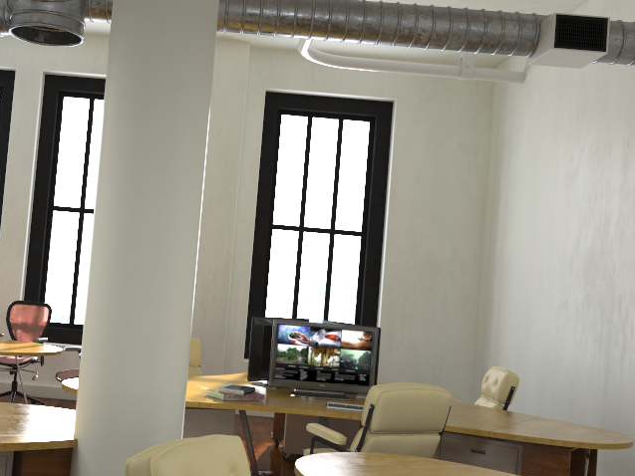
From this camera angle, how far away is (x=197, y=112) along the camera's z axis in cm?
413

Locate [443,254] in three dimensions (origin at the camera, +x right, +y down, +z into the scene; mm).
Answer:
(1480, 198, 10977)

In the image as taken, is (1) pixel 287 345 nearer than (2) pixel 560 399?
Yes

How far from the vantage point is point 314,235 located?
61.9 feet

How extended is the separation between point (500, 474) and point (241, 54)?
727 centimetres

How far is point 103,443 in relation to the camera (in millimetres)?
3908

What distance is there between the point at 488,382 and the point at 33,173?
5.90 meters

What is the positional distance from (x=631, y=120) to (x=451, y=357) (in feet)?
13.7

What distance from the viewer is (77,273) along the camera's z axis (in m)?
10.7

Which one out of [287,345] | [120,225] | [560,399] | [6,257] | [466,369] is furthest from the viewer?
[466,369]

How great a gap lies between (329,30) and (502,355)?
4.75 metres

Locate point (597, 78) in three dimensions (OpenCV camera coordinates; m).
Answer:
(2.45, -1.42, 8.30)

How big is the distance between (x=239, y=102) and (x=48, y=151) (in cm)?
244

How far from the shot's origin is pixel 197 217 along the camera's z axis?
4175 mm

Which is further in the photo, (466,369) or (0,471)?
(466,369)

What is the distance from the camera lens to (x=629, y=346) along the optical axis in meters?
7.30

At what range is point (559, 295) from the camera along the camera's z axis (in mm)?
8686

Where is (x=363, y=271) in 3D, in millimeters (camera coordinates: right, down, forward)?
(545, 414, 11159)

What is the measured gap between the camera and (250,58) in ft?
35.4

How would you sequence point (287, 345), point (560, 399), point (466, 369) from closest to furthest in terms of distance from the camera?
point (287, 345), point (560, 399), point (466, 369)

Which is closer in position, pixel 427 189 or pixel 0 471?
pixel 0 471

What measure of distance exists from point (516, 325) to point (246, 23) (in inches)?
186

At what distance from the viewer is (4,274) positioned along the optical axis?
1024 cm
